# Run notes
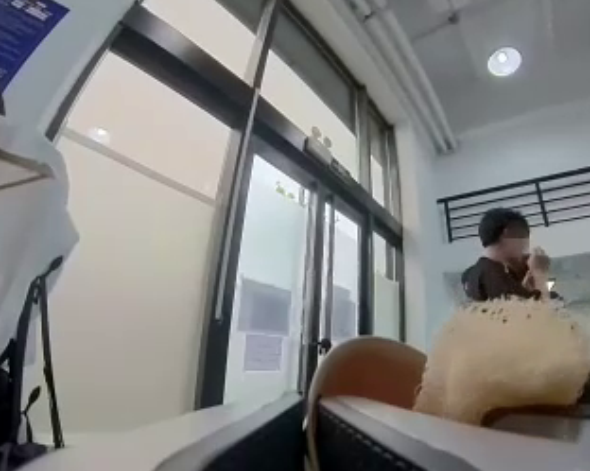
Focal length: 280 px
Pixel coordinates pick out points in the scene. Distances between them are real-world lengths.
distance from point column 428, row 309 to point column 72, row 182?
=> It's about 3.547 meters.
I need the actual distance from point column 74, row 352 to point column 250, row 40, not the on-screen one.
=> roughly 2.464 meters
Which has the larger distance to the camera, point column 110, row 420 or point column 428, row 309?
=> Point column 428, row 309, it's more distant.
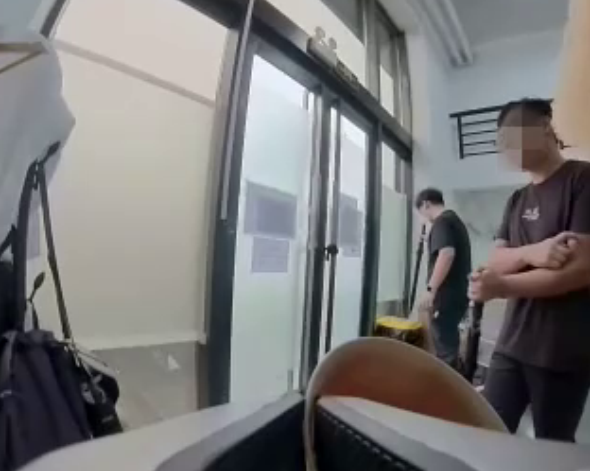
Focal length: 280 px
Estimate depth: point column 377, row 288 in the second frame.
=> I'd say 2.619 meters.
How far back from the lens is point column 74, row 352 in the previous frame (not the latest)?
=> 0.885 meters, roughly.
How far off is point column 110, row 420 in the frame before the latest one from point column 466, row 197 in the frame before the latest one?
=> The distance is about 5.219 meters.
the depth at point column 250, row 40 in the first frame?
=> Roughly 2.135 meters.
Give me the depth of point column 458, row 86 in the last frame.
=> Around 4.168 meters.
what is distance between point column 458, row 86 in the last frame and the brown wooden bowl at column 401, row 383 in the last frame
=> They're about 5.531 meters apart.
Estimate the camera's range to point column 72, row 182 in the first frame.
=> 1.011 meters, roughly.
